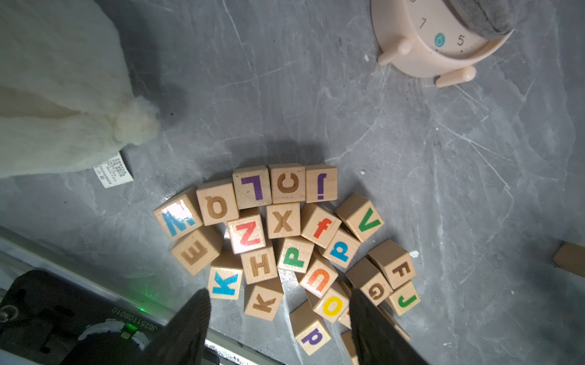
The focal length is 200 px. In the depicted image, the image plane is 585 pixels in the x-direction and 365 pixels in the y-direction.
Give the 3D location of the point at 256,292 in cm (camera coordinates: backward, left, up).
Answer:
(-18.6, 2.4, -9.3)

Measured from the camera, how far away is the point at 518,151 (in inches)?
9.53

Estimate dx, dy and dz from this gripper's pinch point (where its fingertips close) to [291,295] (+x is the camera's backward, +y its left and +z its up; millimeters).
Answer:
(-132, -9, -66)

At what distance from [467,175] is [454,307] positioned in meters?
0.166

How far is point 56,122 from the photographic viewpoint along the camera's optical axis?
0.337ft

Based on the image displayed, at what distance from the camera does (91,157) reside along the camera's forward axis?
133 millimetres

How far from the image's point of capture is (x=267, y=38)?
7.05 inches

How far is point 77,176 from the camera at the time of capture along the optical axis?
17.4 cm

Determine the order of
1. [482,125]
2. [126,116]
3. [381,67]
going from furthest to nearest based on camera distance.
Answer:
[482,125] → [381,67] → [126,116]

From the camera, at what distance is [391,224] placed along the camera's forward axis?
232mm

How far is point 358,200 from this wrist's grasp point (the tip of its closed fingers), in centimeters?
13.3

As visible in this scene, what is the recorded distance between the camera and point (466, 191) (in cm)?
24.1

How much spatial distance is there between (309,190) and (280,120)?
68 mm

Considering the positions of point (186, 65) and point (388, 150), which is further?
point (388, 150)

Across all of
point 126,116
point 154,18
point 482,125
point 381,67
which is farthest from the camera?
point 482,125

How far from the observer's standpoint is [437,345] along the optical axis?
0.277 metres

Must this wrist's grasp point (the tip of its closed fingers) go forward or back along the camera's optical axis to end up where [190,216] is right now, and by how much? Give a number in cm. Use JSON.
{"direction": "forward", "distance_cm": 7.1}

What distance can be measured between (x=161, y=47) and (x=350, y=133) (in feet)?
0.595

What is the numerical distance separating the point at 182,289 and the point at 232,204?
0.109 m

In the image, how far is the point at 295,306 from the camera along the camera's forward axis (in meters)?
0.230

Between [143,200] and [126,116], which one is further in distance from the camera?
[143,200]

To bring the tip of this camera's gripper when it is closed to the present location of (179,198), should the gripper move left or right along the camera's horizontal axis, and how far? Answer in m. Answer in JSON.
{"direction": "left", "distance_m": 0.082}

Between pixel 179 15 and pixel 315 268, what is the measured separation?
235mm

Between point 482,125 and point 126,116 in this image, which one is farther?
point 482,125

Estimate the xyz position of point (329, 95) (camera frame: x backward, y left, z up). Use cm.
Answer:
(-19.6, -4.5, 7.9)

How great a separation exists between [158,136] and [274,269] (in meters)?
0.151

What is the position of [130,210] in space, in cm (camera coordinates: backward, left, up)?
(-18.6, 13.8, -2.3)
